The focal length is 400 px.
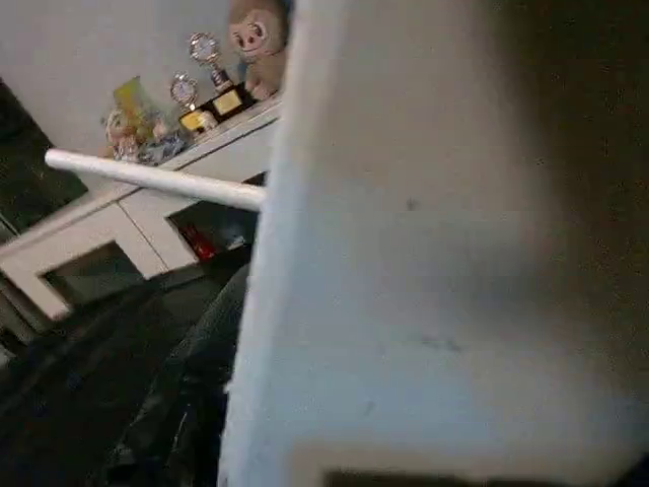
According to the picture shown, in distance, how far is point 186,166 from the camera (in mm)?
591

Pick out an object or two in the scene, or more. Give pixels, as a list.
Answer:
- white cabinet [153, 217]
- trophies [204, 47]
